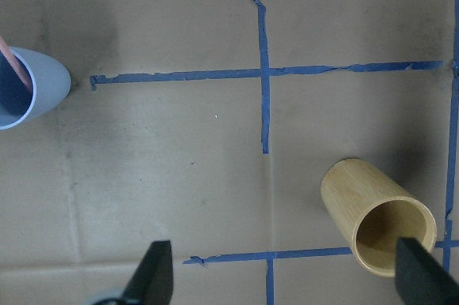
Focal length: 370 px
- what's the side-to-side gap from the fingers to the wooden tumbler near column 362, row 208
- 0.089 m to the right
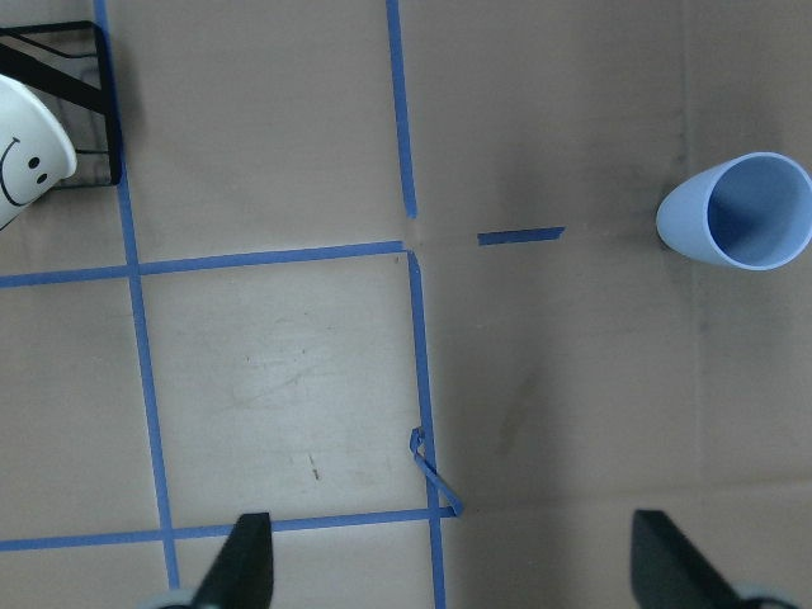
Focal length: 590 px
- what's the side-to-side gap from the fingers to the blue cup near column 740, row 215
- 0.250 m to the right
